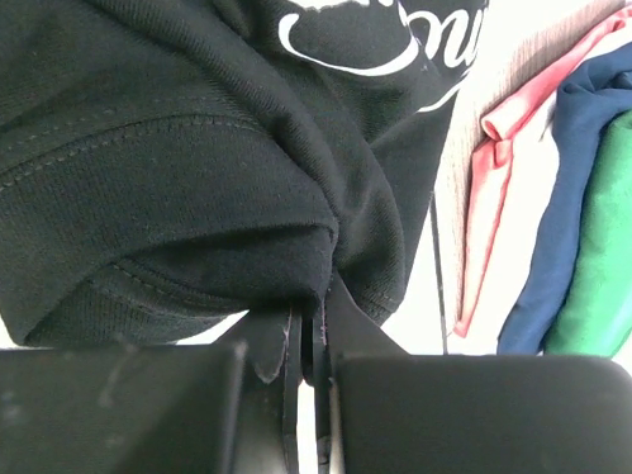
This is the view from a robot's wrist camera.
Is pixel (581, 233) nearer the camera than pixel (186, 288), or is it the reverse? Pixel (186, 288)
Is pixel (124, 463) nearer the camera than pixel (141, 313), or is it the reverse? Pixel (124, 463)
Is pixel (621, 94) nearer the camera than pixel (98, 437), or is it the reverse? Pixel (98, 437)
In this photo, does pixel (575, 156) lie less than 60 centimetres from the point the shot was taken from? Yep
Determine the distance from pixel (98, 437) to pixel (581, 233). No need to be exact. 35 centimetres
